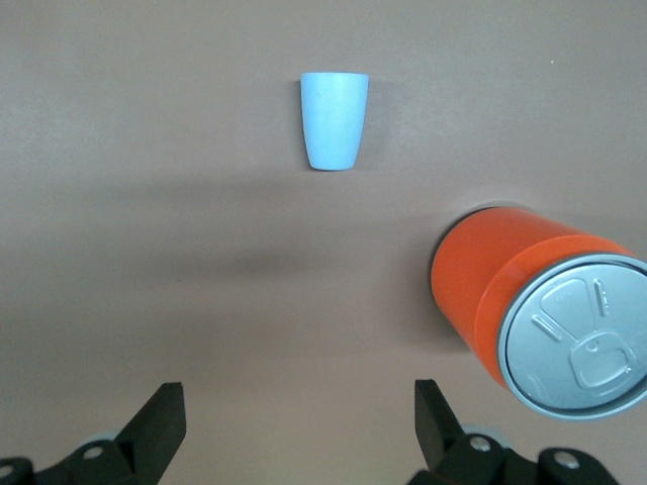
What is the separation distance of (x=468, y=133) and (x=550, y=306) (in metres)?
0.253

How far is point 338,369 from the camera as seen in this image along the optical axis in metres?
0.582

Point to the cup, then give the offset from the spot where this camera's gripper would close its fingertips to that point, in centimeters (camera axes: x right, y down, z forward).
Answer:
(334, 120), offset (2.0, -19.6, 26.9)

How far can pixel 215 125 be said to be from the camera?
1.629ft

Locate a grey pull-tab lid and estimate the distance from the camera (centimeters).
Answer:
[577,338], 34.6 centimeters

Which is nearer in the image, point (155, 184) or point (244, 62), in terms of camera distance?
point (244, 62)

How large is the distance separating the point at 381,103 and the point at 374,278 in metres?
0.232

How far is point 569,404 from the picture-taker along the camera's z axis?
367 millimetres

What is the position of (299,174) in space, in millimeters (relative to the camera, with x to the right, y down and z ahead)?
(-34, -91, 512)

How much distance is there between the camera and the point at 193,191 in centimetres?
51.7

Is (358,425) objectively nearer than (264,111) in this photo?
No

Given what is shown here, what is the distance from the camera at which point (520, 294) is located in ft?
1.107

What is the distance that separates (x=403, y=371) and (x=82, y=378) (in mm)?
484

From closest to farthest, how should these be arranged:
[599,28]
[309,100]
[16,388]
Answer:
[309,100] → [599,28] → [16,388]

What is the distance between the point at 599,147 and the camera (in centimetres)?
50.2

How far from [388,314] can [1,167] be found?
0.555 metres

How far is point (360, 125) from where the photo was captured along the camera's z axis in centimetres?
45.2

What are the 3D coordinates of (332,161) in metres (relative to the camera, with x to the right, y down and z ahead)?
(0.007, -0.097, 0.458)

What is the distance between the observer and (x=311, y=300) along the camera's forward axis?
55.5 cm
